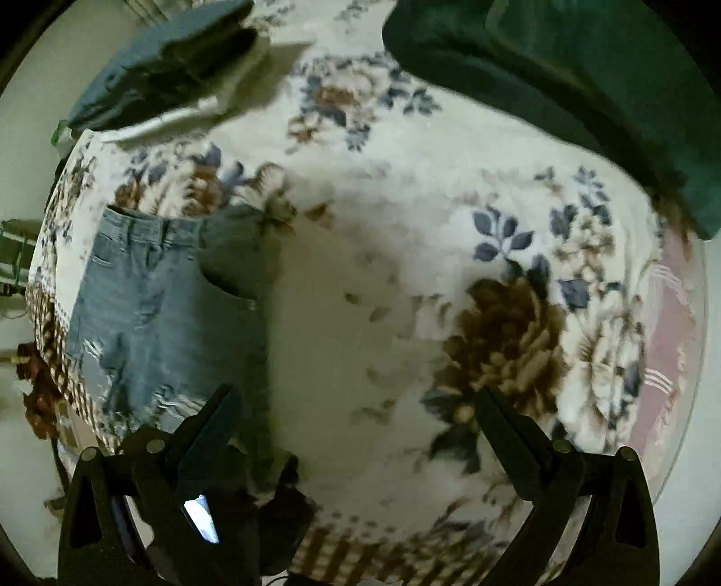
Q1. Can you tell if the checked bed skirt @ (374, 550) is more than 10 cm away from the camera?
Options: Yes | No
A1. Yes

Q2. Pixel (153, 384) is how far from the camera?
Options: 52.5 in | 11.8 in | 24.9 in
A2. 11.8 in

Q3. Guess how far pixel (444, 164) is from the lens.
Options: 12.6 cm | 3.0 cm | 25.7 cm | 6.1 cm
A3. 25.7 cm

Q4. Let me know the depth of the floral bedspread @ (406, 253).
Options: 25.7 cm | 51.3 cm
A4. 25.7 cm

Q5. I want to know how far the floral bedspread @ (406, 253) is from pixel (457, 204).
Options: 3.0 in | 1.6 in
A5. 3.0 in

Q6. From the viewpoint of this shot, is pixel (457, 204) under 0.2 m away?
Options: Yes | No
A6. No

